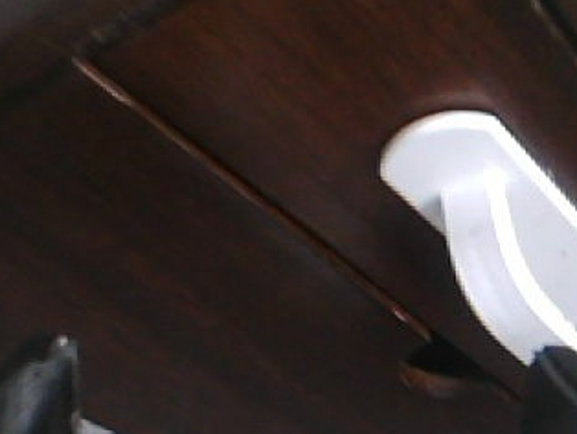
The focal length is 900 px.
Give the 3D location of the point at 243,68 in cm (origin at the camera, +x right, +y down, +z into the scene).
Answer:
(-0.9, -3.0, 18.2)

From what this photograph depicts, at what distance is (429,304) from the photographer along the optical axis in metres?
0.251

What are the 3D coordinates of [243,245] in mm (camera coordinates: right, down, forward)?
(-11, 7, 226)

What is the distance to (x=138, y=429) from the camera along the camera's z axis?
306 mm

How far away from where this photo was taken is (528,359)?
20.3 cm

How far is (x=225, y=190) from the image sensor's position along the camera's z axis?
0.688 ft

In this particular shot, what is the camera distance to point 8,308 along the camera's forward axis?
0.807ft

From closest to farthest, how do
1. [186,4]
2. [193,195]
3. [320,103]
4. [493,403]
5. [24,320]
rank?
[186,4]
[320,103]
[193,195]
[24,320]
[493,403]

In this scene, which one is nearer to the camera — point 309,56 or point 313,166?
point 309,56

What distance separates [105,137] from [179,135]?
0.62 inches

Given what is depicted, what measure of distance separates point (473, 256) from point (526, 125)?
0.031m

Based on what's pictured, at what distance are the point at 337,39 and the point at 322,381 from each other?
136 millimetres

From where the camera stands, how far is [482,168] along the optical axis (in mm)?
200

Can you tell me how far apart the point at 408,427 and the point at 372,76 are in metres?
0.163

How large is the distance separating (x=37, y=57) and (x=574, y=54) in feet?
0.352

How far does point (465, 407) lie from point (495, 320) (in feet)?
0.370

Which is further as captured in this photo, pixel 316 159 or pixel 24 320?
pixel 24 320

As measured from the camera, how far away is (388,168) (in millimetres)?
202

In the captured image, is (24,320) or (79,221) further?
(24,320)

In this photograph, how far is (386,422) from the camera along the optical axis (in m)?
0.306

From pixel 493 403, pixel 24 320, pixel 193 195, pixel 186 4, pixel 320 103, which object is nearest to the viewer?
pixel 186 4

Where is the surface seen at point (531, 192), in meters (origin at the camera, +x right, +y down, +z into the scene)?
(0.056, -0.006, 0.207)

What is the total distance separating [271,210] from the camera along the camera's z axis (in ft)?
0.711
